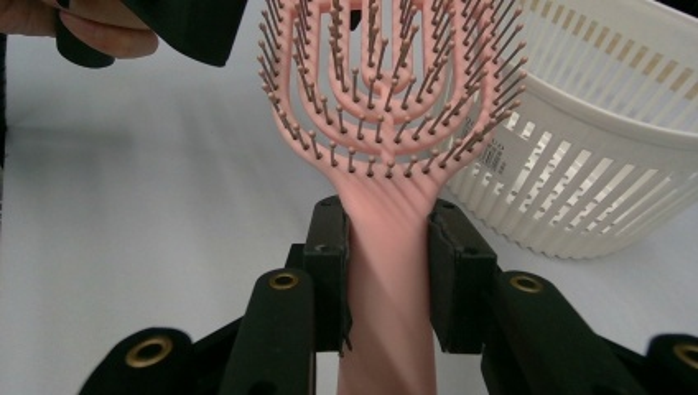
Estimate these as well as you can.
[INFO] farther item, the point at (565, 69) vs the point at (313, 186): the point at (565, 69)
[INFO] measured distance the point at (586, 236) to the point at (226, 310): 19.0 centimetres
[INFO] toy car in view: no
